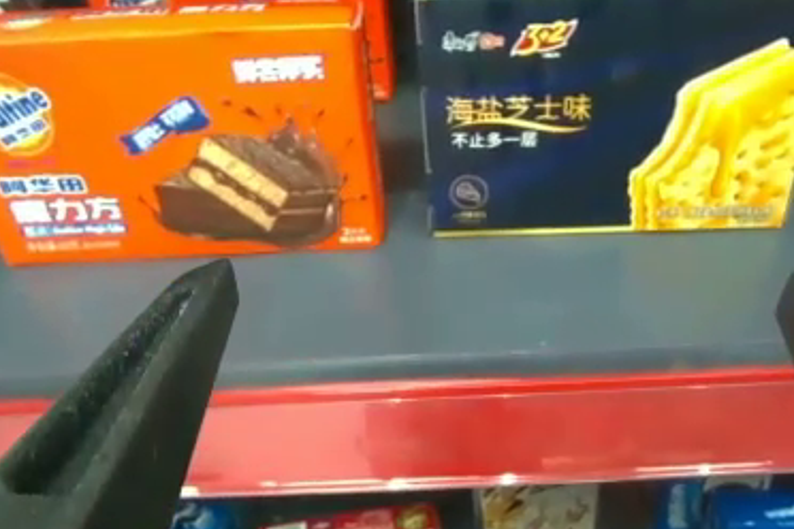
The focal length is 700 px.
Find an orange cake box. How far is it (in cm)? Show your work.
Pixel: (156, 131)
Edge pixels: (131, 12), (144, 257)
Apparent span = √((144 - 131)² + (257 - 12)²) = 245 px
True span ≈ 10.3 cm
Depth = focal length · true span / apparent span = 700 · 10.3 / 245 = 29.4 cm
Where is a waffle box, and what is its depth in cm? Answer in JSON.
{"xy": [611, 129], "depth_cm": 28.9}
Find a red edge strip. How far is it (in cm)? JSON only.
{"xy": [440, 431], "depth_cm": 25.6}
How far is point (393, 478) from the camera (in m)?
0.26
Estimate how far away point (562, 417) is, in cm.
25.5
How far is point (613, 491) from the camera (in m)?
0.68
